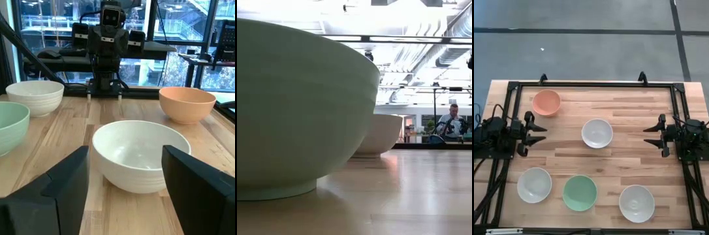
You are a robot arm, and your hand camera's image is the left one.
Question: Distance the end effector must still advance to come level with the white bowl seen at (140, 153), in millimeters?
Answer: 243

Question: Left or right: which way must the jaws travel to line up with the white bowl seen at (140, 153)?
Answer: right

